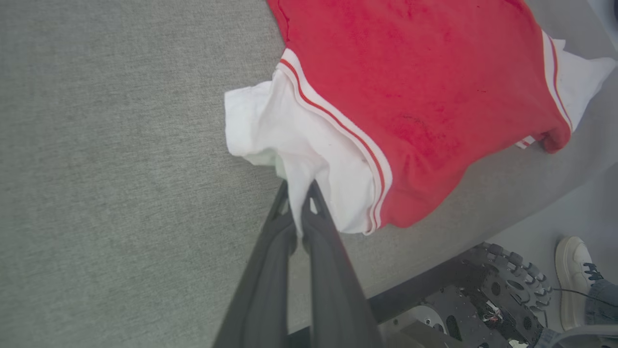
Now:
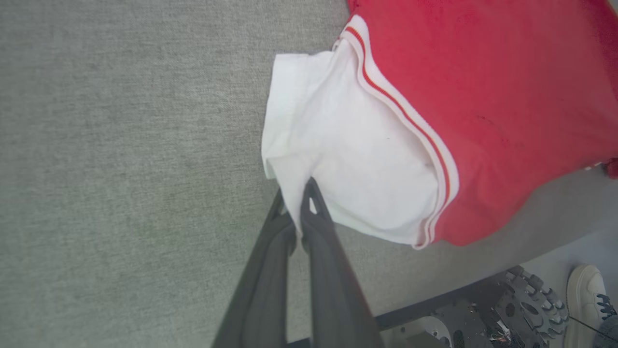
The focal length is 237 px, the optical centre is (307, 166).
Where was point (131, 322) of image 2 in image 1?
[122, 332]
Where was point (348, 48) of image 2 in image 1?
[283, 76]
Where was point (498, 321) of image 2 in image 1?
[487, 301]
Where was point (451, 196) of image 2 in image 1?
[386, 185]
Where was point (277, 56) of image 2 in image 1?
[226, 92]
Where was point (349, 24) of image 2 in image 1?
[282, 57]
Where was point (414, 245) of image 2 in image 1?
[364, 232]
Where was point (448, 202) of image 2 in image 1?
[386, 190]
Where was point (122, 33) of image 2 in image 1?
[92, 87]
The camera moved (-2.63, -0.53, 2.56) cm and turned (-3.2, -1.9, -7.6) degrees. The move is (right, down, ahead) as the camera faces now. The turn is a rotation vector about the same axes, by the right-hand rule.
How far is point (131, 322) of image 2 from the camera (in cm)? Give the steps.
In image 1: (122, 332)
Lens distortion: too large to triangulate
Depth by eye ≈ 12.0 cm
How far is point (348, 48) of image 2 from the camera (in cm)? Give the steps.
In image 1: (283, 76)
Lens distortion: small
With the camera's turn undone = (283, 76) rotated by (3.2, 1.9, 7.6) degrees = (304, 59)
Disparity in x = 304 − 348 = -44 px
Pixels from centre = 304 − 307 = -3 px
Depth = (focal length × move right − pixels from centre × move ahead) ÷ disparity = (237 × (-2.63) − (-3) × 2.56) ÷ (-44) = (-623.31 − (-7.68)) ÷ (-44) = -615.63 ÷ (-44) = 14.0 cm
